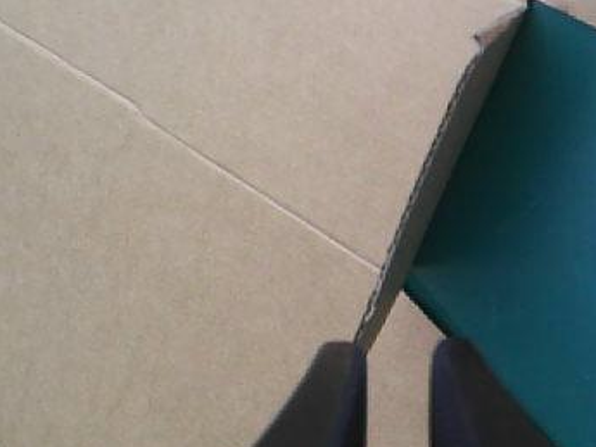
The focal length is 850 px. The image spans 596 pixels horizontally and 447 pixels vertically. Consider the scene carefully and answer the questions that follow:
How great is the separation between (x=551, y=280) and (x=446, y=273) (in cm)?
3.5

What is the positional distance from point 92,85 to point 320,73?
10.7cm

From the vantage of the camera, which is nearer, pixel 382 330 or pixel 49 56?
pixel 382 330

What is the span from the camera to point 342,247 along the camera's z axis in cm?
29.3

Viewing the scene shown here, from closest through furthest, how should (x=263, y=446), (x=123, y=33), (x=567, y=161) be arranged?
(x=263, y=446), (x=567, y=161), (x=123, y=33)

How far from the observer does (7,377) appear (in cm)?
40.8

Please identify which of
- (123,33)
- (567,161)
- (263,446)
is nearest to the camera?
(263,446)

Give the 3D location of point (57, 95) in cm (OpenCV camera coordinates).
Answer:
(-9.7, -5.2, 35.8)

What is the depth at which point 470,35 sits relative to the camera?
0.25 metres

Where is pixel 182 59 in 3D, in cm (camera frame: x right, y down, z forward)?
(-4.3, -6.1, 31.8)

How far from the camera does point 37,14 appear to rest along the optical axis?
356mm

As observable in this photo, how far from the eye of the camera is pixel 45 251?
0.38m

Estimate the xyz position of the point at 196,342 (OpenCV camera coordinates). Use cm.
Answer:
(-3.9, 4.6, 33.9)

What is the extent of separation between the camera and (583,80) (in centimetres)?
23.8

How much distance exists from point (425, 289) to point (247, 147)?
0.272 feet

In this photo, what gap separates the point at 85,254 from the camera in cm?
36.5

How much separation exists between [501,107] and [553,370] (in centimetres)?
8.2

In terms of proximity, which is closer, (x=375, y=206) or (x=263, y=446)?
(x=263, y=446)

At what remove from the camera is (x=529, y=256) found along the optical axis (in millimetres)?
256

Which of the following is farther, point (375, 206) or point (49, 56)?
point (49, 56)

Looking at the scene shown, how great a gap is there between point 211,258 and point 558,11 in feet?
0.52

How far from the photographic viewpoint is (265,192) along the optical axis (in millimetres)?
308

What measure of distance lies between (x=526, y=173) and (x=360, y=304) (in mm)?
76
